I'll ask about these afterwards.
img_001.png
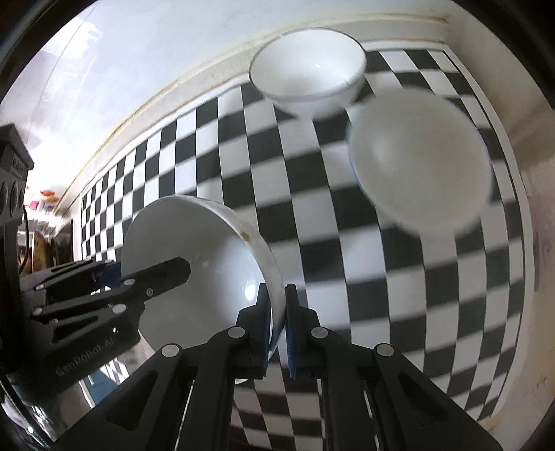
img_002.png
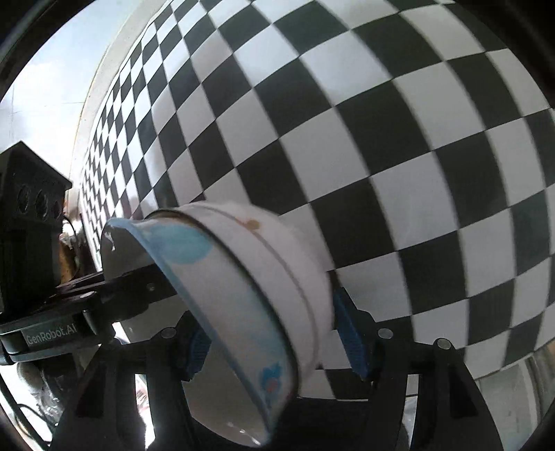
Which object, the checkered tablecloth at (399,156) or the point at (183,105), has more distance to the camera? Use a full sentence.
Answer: Comparing the point at (183,105) and the checkered tablecloth at (399,156), the more distant object is the point at (183,105).
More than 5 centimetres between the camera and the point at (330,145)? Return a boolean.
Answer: True
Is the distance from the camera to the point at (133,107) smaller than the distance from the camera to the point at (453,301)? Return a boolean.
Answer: False
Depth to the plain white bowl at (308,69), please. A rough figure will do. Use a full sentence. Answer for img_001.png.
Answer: In camera coordinates, the plain white bowl at (308,69) has a depth of 20 centimetres.
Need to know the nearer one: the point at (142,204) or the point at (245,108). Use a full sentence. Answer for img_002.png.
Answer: Of the point at (245,108) and the point at (142,204), the one nearer the lens is the point at (245,108).
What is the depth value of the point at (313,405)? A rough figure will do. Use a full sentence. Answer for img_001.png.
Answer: Measured from the camera, the point at (313,405) is 19 centimetres away.
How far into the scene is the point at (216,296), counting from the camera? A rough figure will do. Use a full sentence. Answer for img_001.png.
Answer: Looking through the camera, the point at (216,296) is about 16 centimetres away.
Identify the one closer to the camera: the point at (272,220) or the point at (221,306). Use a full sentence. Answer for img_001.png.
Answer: Of the point at (272,220) and the point at (221,306), the lower depth value goes to the point at (221,306).
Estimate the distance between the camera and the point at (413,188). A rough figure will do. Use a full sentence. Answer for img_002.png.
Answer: Seen from the camera, the point at (413,188) lies at a depth of 9 centimetres.
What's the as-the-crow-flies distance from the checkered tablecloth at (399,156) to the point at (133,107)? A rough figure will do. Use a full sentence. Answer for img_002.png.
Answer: In the real scene, the checkered tablecloth at (399,156) and the point at (133,107) are separated by 29 centimetres, point to point.
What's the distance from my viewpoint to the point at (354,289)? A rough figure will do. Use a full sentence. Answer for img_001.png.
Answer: The distance between the lens and the point at (354,289) is 19 centimetres.
